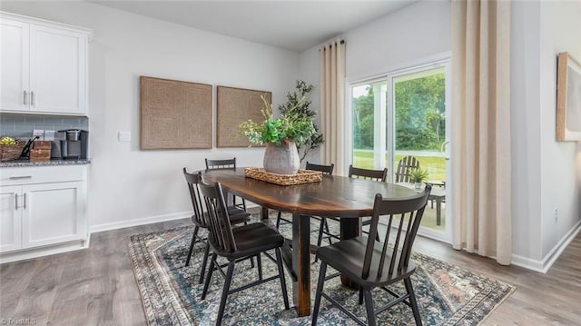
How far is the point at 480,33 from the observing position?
2.57 meters

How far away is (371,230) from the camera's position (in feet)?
4.05

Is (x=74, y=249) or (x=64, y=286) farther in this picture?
(x=74, y=249)

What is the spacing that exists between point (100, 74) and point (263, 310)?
3.33m

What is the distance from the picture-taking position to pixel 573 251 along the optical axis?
9.18 ft

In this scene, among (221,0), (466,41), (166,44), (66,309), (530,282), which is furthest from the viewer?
(166,44)

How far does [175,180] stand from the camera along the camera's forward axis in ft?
13.0

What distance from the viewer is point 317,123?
472 centimetres

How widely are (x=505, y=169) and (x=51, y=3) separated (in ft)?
16.1

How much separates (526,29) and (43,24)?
4.43 metres

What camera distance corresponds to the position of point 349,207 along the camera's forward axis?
4.58ft

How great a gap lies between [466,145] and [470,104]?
0.39 m

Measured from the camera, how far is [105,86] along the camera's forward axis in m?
3.43

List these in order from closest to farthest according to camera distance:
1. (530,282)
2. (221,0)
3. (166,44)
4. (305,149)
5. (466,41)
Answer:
(530,282) → (466,41) → (221,0) → (166,44) → (305,149)

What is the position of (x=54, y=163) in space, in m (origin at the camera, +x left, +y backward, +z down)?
(2.23, -2.65, 0.01)

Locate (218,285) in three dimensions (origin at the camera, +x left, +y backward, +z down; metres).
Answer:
(0.54, -2.08, 0.91)

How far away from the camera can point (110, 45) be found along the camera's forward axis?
3.44m

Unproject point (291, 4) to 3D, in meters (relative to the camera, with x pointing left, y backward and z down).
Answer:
(-0.02, -3.32, -1.88)

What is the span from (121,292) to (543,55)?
12.5 ft

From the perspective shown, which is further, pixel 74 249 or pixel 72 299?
pixel 74 249

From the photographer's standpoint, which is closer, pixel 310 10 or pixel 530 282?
pixel 530 282

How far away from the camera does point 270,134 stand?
2.10 metres

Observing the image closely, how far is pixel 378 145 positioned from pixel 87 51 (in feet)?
11.8
